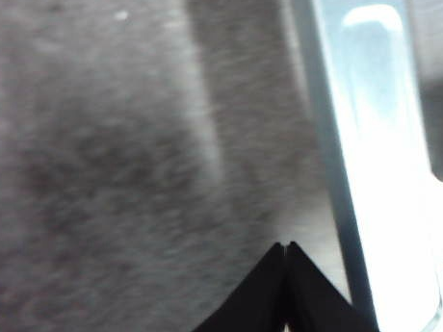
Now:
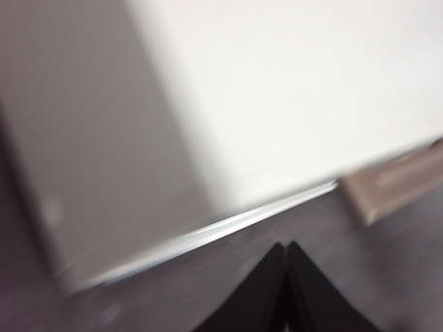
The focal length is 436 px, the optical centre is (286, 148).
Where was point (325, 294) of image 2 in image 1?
on the gripper
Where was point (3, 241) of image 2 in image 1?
out of view
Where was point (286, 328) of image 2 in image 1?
on the gripper
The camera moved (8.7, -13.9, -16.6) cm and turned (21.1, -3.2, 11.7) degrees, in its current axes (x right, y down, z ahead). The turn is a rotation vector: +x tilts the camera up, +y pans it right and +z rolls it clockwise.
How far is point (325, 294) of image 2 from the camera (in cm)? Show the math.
In image 1: it moves with the camera, so can't triangulate
Estimated depth: about 8.8 cm
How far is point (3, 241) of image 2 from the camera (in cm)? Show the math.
In image 1: out of view, so can't triangulate
Estimated depth: about 27.6 cm
